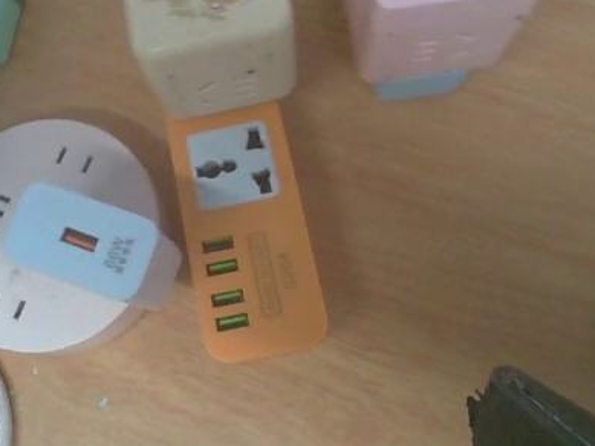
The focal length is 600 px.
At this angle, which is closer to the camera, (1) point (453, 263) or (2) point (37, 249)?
(2) point (37, 249)

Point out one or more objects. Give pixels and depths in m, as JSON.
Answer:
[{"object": "table", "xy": [419, 281], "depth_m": 0.270}]

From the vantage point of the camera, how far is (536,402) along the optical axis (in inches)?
3.21

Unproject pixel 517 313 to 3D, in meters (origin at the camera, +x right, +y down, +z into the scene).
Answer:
(0.092, 0.038, 0.268)

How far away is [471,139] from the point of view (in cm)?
28.4

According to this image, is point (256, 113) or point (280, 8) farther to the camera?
point (256, 113)

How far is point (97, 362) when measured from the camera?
0.259 m

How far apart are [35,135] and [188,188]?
74mm

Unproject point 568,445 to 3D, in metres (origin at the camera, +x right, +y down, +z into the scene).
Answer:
(0.031, 0.025, 0.074)

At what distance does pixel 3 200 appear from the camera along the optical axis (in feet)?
0.802

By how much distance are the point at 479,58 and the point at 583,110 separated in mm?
71

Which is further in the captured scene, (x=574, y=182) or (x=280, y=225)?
(x=574, y=182)

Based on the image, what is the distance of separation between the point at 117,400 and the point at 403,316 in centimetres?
12.8

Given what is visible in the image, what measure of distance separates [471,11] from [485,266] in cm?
11.1

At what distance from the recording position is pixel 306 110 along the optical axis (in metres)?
0.286

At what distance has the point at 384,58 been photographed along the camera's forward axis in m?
0.237

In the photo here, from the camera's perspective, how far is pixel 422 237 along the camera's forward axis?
0.274 meters

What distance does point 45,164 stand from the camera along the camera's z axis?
249mm
